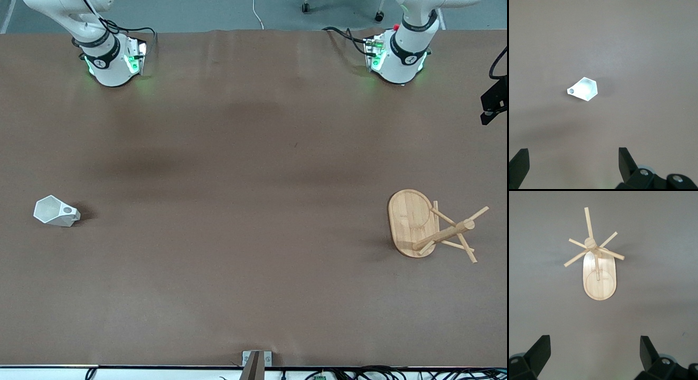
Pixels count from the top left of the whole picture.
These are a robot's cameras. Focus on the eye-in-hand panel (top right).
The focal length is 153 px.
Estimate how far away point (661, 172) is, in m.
0.685
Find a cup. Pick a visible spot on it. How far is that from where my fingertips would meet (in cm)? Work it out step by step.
Where the fingertips would meet: at (574, 150), depth ≈ 16.4 cm
Cup: at (585, 88), depth ≈ 61.3 cm
Ahead = object depth - fingertip depth = 61.3 - 16.4 = 44.9 cm
Right of the fingertips ≈ 1.7 cm
Down from the fingertips ≈ -8.5 cm
Distance = √(ahead² + right² + down²) = √(44.9² + 1.7² + (-8.5)²) = 45.7 cm
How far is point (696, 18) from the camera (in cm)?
60.6
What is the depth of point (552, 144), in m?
0.677
